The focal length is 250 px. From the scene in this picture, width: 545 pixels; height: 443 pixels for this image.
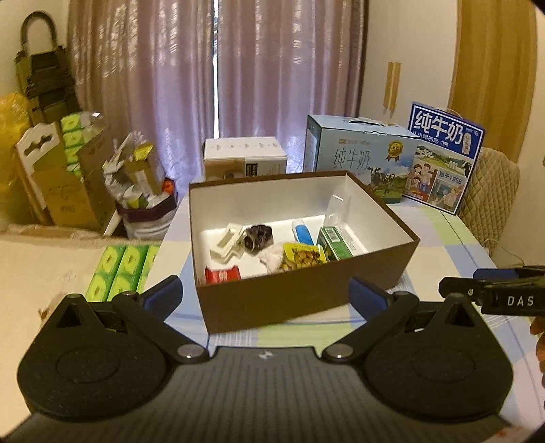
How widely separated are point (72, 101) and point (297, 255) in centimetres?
182.5

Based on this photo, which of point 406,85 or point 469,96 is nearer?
point 469,96

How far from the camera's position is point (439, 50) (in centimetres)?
54.9

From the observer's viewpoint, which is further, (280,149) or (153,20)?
(153,20)

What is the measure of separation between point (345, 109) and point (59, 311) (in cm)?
154.0

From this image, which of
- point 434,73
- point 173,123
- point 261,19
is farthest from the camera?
point 173,123

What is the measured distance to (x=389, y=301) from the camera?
90 mm

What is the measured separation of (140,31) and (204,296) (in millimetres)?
1549

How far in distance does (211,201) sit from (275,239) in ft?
0.489

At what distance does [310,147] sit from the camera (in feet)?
1.988

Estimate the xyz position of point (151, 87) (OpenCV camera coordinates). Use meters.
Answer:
(-0.686, -0.777, 1.273)

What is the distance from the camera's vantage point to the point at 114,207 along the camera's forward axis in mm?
1094

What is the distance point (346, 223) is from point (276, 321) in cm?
30.5

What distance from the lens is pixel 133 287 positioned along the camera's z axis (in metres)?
0.599

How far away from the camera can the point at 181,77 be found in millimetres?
1265

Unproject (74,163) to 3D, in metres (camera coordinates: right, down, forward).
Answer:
(-0.959, -0.265, 0.988)

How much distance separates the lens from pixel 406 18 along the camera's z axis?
670 millimetres

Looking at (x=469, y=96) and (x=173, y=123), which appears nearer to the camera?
(x=469, y=96)

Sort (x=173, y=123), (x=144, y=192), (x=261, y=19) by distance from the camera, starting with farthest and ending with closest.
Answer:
(x=173, y=123), (x=261, y=19), (x=144, y=192)

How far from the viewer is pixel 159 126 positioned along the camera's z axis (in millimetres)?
1427

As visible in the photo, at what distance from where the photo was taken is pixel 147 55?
1.154m

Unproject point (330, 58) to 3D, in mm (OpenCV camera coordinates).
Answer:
(357, -877, 1180)

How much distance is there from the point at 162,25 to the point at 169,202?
1.036 m
